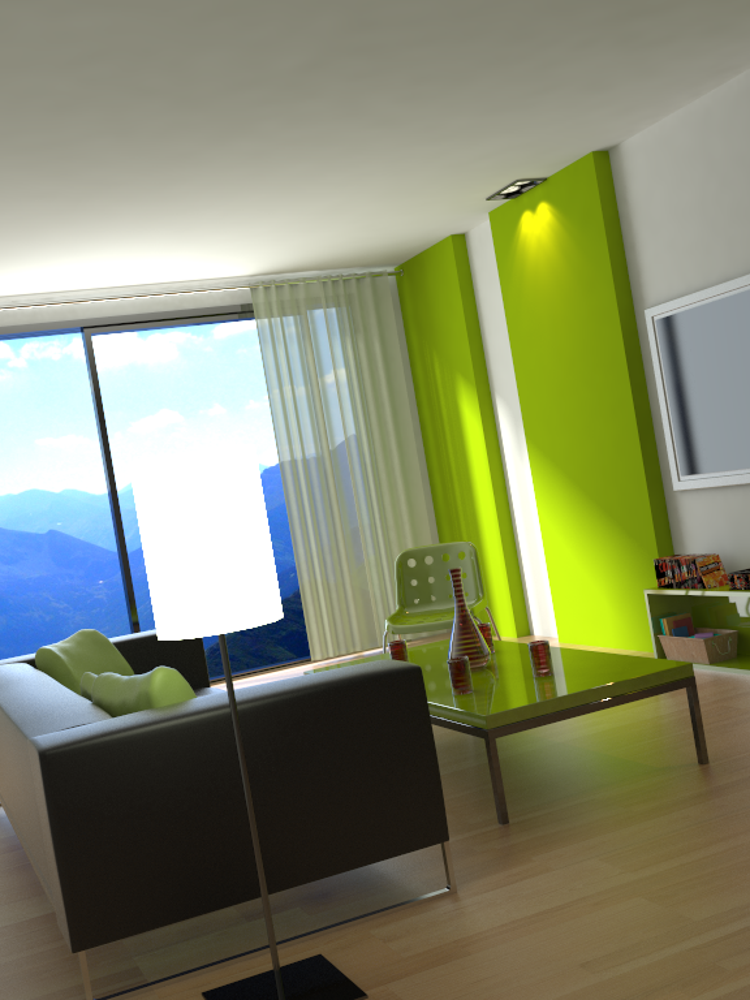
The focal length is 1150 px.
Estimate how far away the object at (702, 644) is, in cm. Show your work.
Edge pixels: (661, 645), (737, 645)
Physical size ≈ 37.3 cm
Size in the image = 737 − 661 = 76 px
Depth = focal length × physical size ÷ size in the image = 1150 × 37.3 ÷ 76 = 564.4 cm
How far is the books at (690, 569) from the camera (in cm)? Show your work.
Edge pixels: (655, 573), (725, 571)
Physical size ≈ 34.1 cm
Size in the image = √((725 − 655)² + (573 − 571)²) = 70 px
Depth = focal length × physical size ÷ size in the image = 1150 × 34.1 ÷ 70 = 560.2 cm
